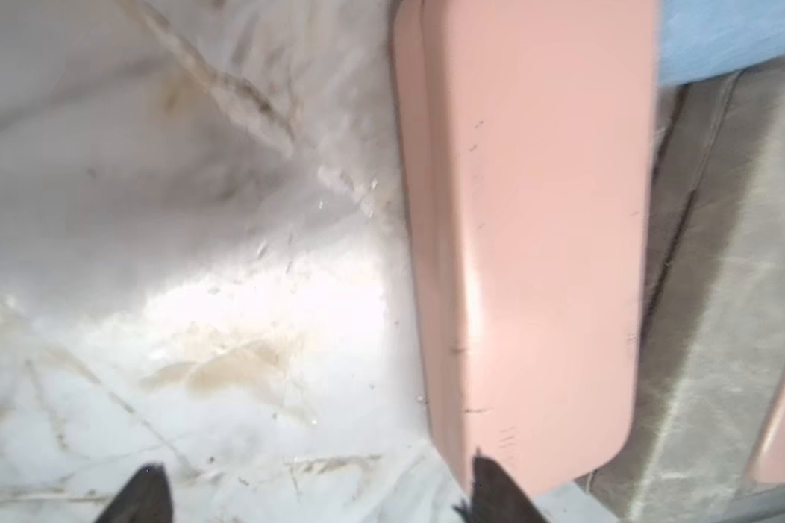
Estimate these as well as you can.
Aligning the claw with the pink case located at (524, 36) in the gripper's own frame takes 4.9cm right and 6.6cm up.
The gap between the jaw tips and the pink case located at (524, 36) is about 10.3cm.
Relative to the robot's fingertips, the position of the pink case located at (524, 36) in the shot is higher.
